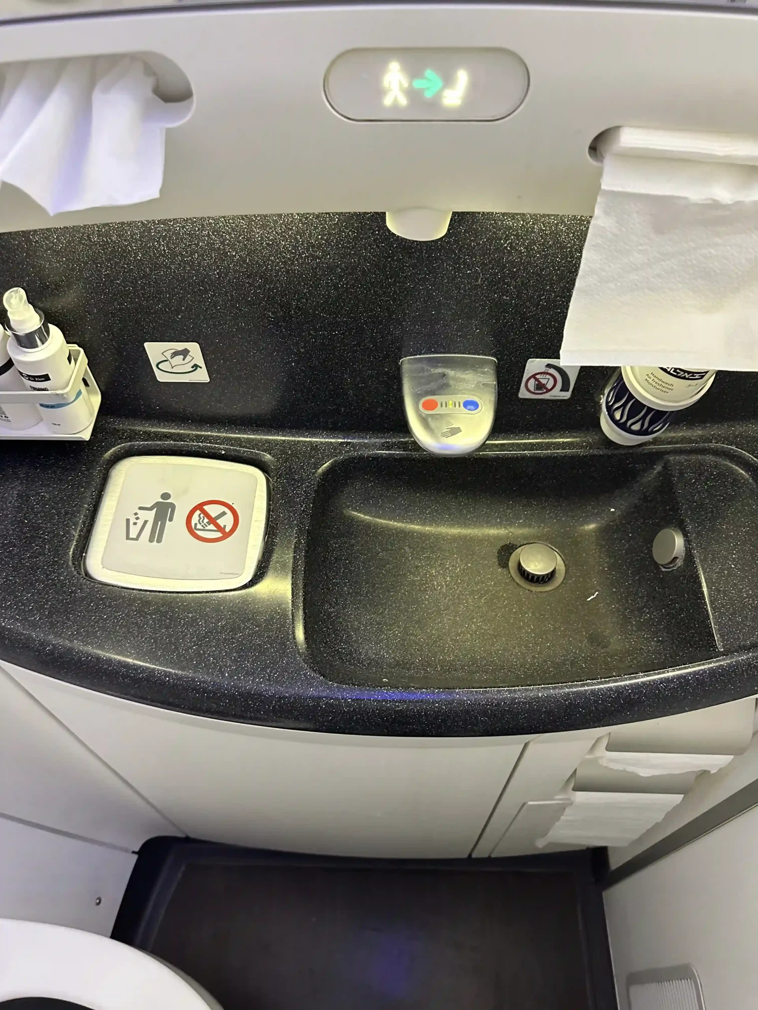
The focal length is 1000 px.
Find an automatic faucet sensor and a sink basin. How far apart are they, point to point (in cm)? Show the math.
Automatic faucet sensor: at (450, 401), depth ~ 78.4 cm
Sink basin: at (463, 588), depth ~ 86.1 cm
Offset across the image ~ 15.5 cm
Depth offset = 86.1 - 78.4 = 7.7 cm
Straight-line distance = sqrt(offset across the image**2 + depth offset**2) = sqrt(15.5**2 + 7.7**2) = 17.3 cm
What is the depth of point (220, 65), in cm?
51.3
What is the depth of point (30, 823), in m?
0.95
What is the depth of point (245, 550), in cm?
78.9
